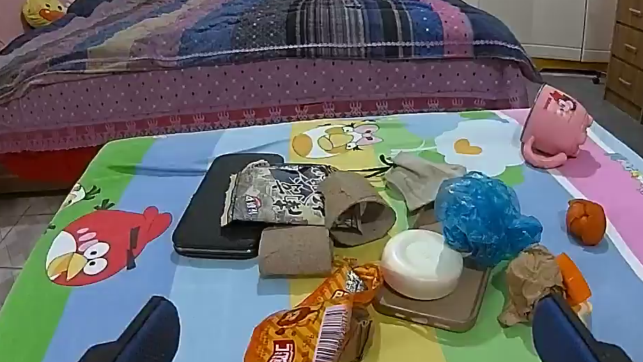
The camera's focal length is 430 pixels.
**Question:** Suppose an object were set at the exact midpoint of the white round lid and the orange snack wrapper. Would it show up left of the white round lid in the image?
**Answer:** yes

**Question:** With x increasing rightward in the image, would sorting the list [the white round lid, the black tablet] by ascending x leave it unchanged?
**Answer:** no

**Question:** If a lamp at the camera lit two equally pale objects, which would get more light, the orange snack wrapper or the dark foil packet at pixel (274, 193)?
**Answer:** the orange snack wrapper

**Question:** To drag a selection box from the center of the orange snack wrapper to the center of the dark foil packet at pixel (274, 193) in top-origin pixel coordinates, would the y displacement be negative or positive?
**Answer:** negative

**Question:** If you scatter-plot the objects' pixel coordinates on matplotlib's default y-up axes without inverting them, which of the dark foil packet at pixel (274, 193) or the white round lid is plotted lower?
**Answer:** the dark foil packet

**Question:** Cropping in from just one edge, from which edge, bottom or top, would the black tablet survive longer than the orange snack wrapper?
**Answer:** bottom

